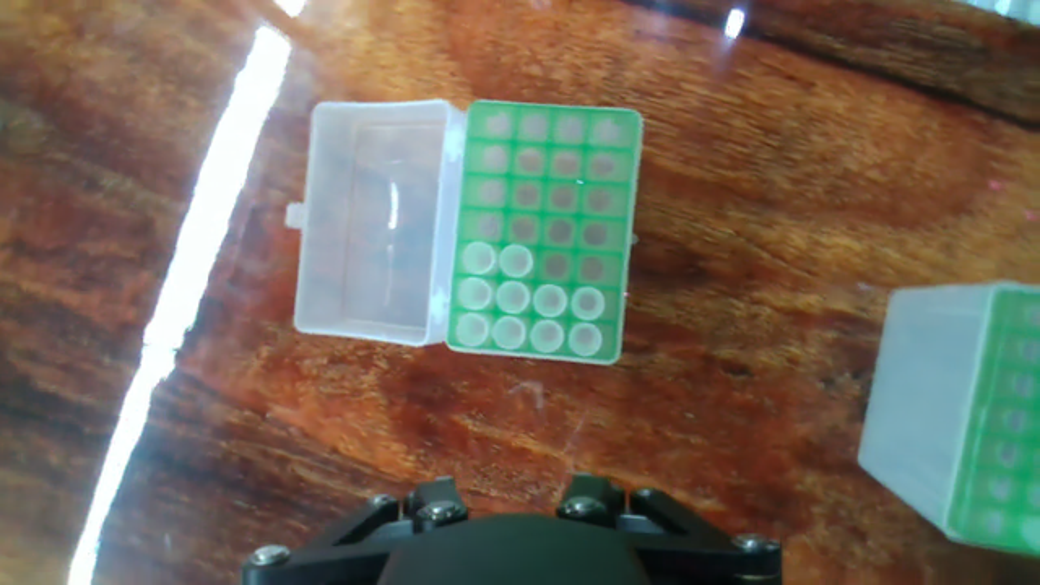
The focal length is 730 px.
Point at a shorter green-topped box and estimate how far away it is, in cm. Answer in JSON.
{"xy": [951, 429], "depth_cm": 36.7}
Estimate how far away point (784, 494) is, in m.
0.49
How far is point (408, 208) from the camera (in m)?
0.45
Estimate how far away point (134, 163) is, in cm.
50.4
